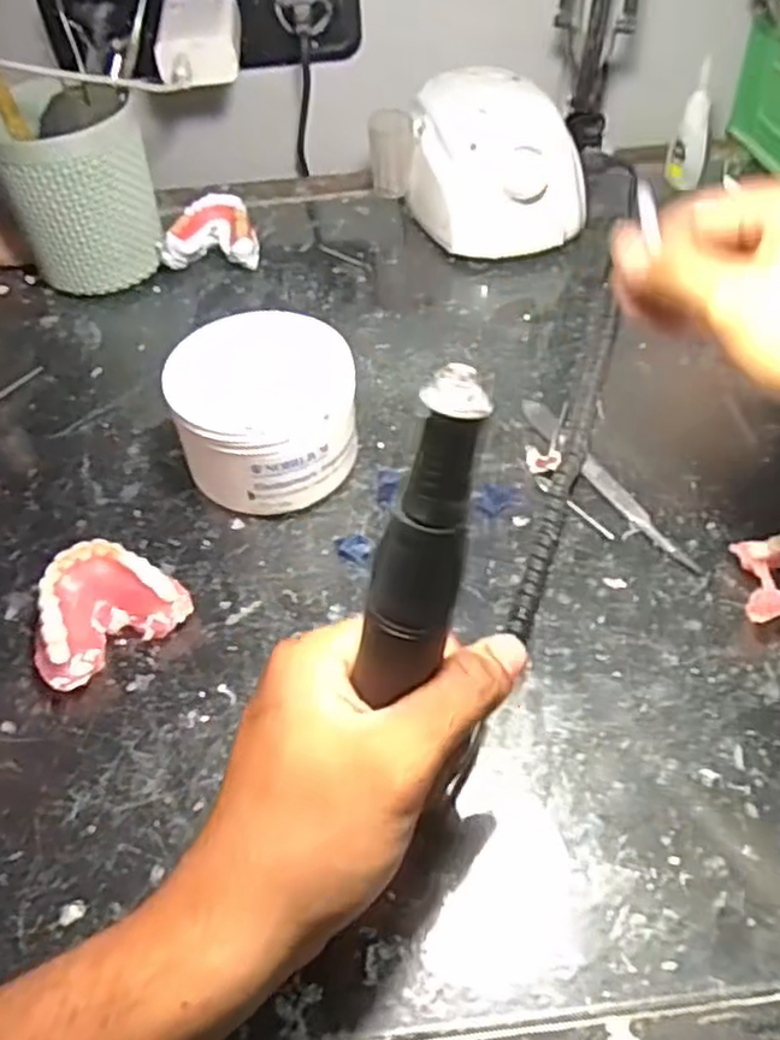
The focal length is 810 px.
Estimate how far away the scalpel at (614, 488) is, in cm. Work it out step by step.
Edge pixels: (522, 401), (695, 574)
Actual span ≈ 12.7 cm
Span in the image = √((695 - 522)² + (574 - 401)²) = 245 px
Depth = focal length · actual span / span in the image = 810 · 12.7 / 245 = 42.0 cm
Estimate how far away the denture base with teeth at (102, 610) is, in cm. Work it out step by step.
Edge pixels: (39, 676), (185, 588)
Actual span ≈ 7.6 cm
Span in the image = √((185 - 39)² + (676 - 588)²) = 170 px
Depth = focal length · actual span / span in the image = 810 · 7.6 / 170 = 36.2 cm
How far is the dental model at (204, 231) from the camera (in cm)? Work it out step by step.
Edge pixels: (161, 245), (260, 245)
Actual span ≈ 6.9 cm
Span in the image = 260 - 161 = 99 px
Depth = focal length · actual span / span in the image = 810 · 6.9 / 99 = 56.5 cm
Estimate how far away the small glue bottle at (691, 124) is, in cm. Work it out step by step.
Edge pixels: (711, 58), (677, 192)
Actual span ≈ 10.0 cm
Span in the image = √((711 - 677)² + (192 - 58)²) = 138 px
Depth = focal length · actual span / span in the image = 810 · 10.0 / 138 = 58.7 cm
